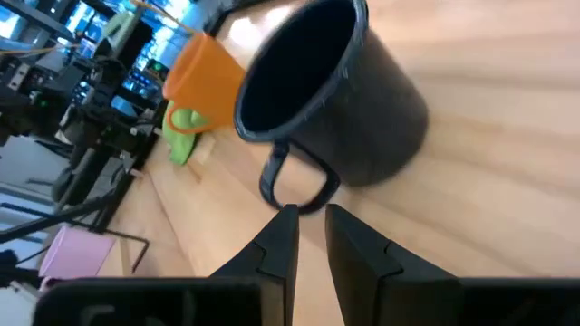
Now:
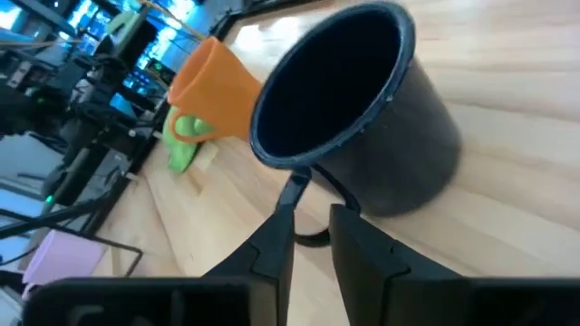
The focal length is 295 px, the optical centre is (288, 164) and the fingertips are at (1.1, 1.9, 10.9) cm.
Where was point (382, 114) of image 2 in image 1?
[341, 87]
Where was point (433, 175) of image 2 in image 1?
[402, 144]
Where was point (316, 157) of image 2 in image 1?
[290, 130]
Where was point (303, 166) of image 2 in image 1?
[278, 139]
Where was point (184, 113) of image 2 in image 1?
[180, 106]
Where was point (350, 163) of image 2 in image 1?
[324, 136]
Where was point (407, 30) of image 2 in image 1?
[362, 11]
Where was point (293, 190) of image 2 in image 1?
[273, 164]
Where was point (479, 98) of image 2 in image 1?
[445, 71]
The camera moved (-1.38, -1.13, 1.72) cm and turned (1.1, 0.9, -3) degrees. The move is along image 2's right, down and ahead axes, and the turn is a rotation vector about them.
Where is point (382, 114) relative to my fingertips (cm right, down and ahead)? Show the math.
Match in image 1: (341, 87)
Lens distortion: small
Corrected for the turn = (341, 87) rotated by (-1.1, -0.9, 3) degrees = (340, 96)
Disparity in x = 340 - 382 = -42 px
Pixels from centre = 340 - 288 = 52 px
Depth = (focal length * move right - pixels from centre * move ahead) / disparity = (295 * (-1.38) - 52 * 1.72) / (-42) = (-407.1 - 89.44) / (-42) = -496.54 / (-42) = 11.8 cm
Right of the camera = (x - centre x) * depth / focal length = (382 - 288) * 11.8 / 295 = 3.8 cm
Down from the camera = (y - centre y) * depth / focal length = (114 - 164) * 11.8 / 295 = -2.0 cm
From the fingertips = (right, down, depth) - fingertips = (3.8, -2.0, 11.8) - (1.1, 1.9, 10.9) = (2.7, -3.9, 0.9) cm
Between the fingers? no
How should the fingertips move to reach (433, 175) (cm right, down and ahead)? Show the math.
Match in image 1: (402, 144)
Lens distortion: small
Corrected for the turn = (402, 144) rotated by (-1.1, -0.9, 3) degrees = (397, 156)
Disparity in x = 397 - 433 = -36 px
Pixels from centre = 397 - 288 = 109 px
Depth = (focal length * move right - pixels from centre * move ahead) / disparity = (295 * (-1.38) - 109 * 1.72) / (-36) = (-407.1 - 187.48) / (-36) = -594.58 / (-36) = 16.5 cm
Right of the camera = (x - centre x) * depth / focal length = (433 - 288) * 16.5 / 295 = 8.1 cm
Down from the camera = (y - centre y) * depth / focal length = (175 - 164) * 16.5 / 295 = 0.6 cm
From the fingertips = (right, down, depth) - fingertips = (8.1, 0.6, 16.5) - (1.1, 1.9, 10.9) = (7.0, -1.3, 5.6) cm
Between the fingers? no
